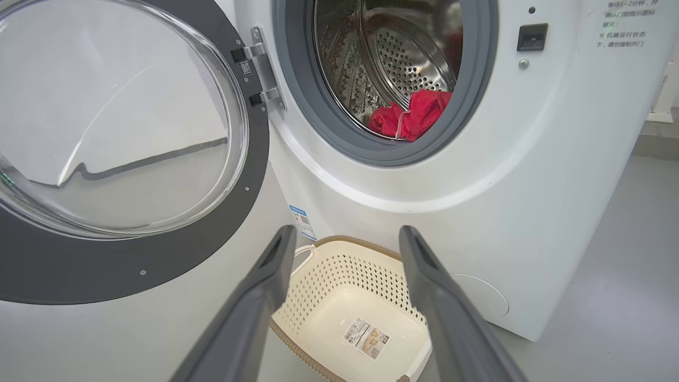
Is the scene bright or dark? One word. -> Bright
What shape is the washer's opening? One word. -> Round
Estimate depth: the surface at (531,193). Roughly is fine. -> 29 centimeters
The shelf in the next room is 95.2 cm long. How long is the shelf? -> The shelf is 95.2 cm long.
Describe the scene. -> A white front-loading washing machine stands open with red fabric inside its metal drum. A cream plastic basket with small holes sits on the floor below it. Two dark gripper fingers reach in from the bottom of the view.
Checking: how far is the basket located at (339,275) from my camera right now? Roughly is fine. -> 60 centimeters
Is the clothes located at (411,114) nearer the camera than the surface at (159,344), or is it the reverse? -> The clothes located at (411,114)
